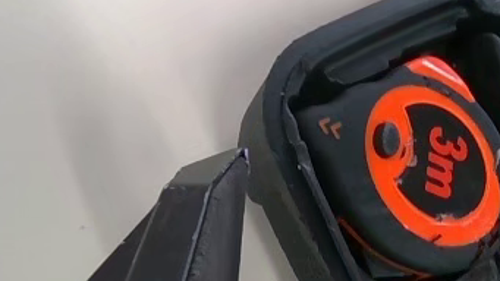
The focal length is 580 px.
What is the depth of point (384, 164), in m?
0.147
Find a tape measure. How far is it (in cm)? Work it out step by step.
Pixel: (402, 148)
Opposite edges: (374, 81), (460, 271)
Apparent size = √((460 - 374)² + (271 - 81)²) = 209 px
Actual size ≈ 5.4 cm
Depth = focal length × actual size / apparent size = 580 × 5.4 / 209 = 15.0 cm
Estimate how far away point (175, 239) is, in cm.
7.0
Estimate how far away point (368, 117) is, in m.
0.149
